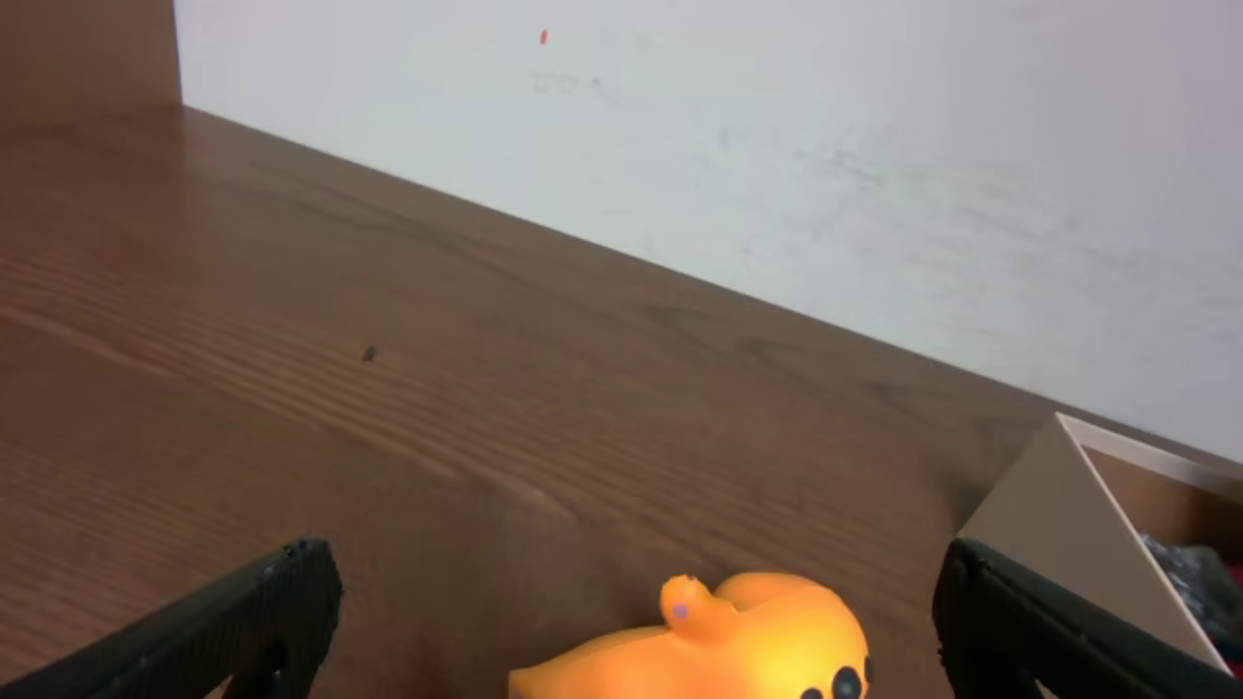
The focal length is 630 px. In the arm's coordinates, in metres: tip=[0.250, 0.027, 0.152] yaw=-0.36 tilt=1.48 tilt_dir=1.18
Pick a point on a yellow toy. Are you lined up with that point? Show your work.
Yellow toy: pixel (758, 641)
Going straight down, the gripper lands: below the picture
Gap right in the picture ≈ 0.075 m
Gap up in the picture ≈ 0.065 m
Picture right, in the arm's axes = (cos(yaw), sin(yaw)) = (cos(-0.36), sin(-0.36)) = (0.936, -0.352)
Picture up, in the arm's axes = (-sin(yaw), cos(yaw)) = (0.352, 0.936)
Move = gap right · picture right + gap up · picture up = 0.075 · (0.936, -0.352) + 0.065 · (0.352, 0.936) = (0.093, 0.034) m
Target = tip + move = (0.250, 0.027) + (0.093, 0.034) = (0.343, 0.061) m
Length of the move = √(0.093² + 0.034²) = 0.099 m
Lined up (within 0.02 m)? 0.099 ≥ 0.02, so no
